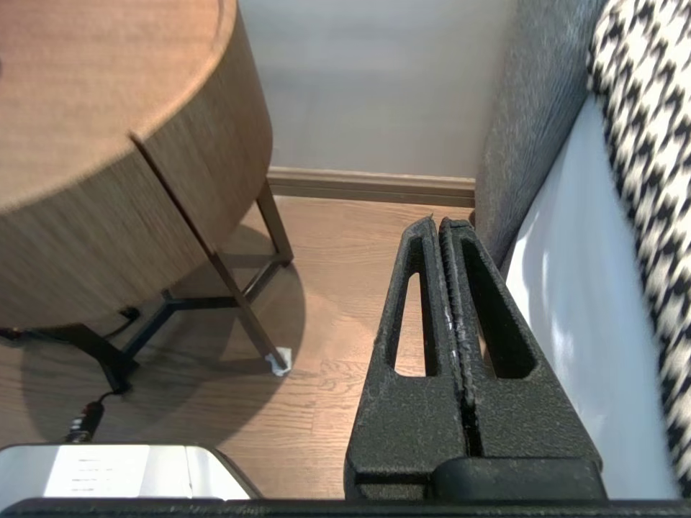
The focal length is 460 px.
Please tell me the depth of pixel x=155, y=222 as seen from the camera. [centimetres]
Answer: Around 40.7 cm.
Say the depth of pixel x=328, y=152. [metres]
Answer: Its depth is about 1.070 m.
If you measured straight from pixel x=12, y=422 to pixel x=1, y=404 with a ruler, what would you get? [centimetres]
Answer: Roughly 5.0 cm.
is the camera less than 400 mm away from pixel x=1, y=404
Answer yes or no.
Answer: no
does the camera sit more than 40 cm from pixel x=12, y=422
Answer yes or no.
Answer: yes
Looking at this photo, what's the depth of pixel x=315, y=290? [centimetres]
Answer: It's 103.5 cm away.
